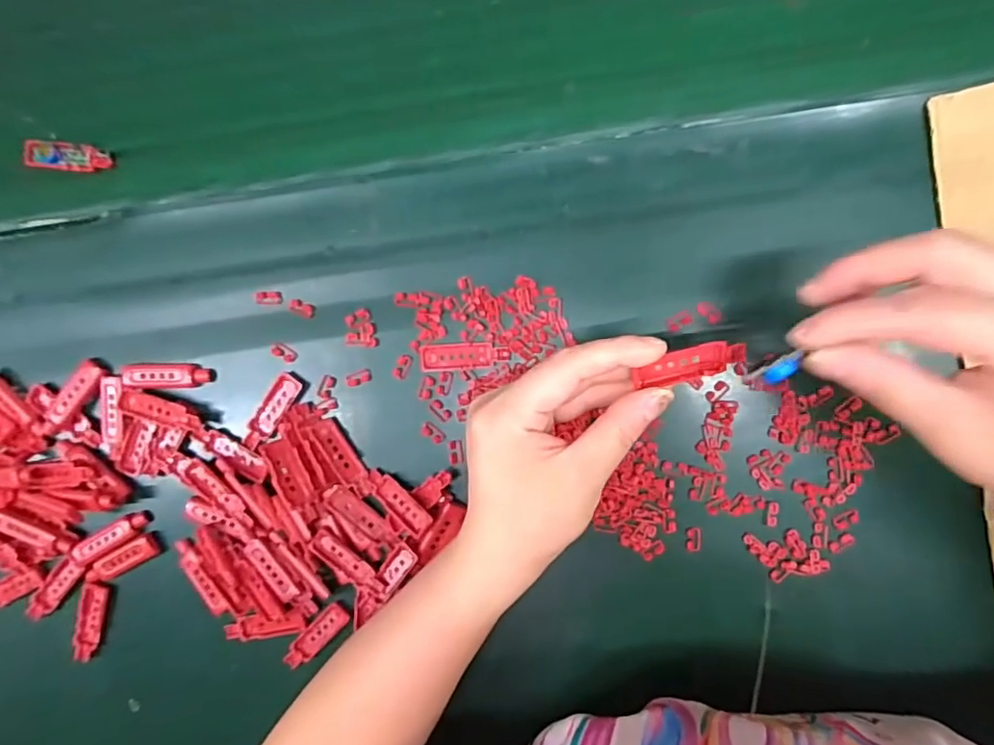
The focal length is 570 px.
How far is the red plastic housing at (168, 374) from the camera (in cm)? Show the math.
Endpoints: (120, 375), (216, 375)
True size ≈ 6.1 cm
Size in pixels = 216 − 120 = 96 px
Distance from the camera = focal length × true size / size in pixels = 570 × 6.1 / 96 = 36.2 cm
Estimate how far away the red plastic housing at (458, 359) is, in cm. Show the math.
Endpoints: (419, 359), (509, 355)
True size ≈ 5.6 cm
Size in pixels = √((509 − 419)² + (359 − 355)²) = 90 px
Distance from the camera = focal length × true size / size in pixels = 570 × 5.6 / 90 = 35.5 cm
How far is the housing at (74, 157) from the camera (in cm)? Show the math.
Endpoints: (22, 153), (115, 160)
True size ≈ 5.9 cm
Size in pixels = √((115 − 22)² + (160 − 153)²) = 93 px
Distance from the camera = focal length × true size / size in pixels = 570 × 5.9 / 93 = 36.2 cm
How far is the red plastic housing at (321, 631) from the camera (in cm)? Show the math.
Endpoints: (287, 664), (345, 607)
True size ≈ 5.3 cm
Size in pixels = √((345 − 287)² + (664 − 607)²) = 81 px
Distance from the camera = focal length × true size / size in pixels = 570 × 5.3 / 81 = 37.3 cm
